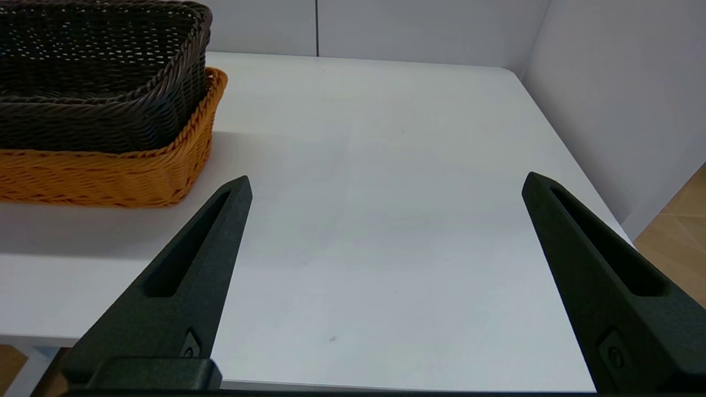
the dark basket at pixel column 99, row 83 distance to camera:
502 mm.
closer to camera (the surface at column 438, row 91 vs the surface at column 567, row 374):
The surface at column 567, row 374.
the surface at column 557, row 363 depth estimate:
267 mm.
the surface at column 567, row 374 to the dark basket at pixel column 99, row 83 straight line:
645 mm.
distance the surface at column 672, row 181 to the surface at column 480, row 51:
420 mm.
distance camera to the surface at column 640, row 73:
425 mm.
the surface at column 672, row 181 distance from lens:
389 mm.
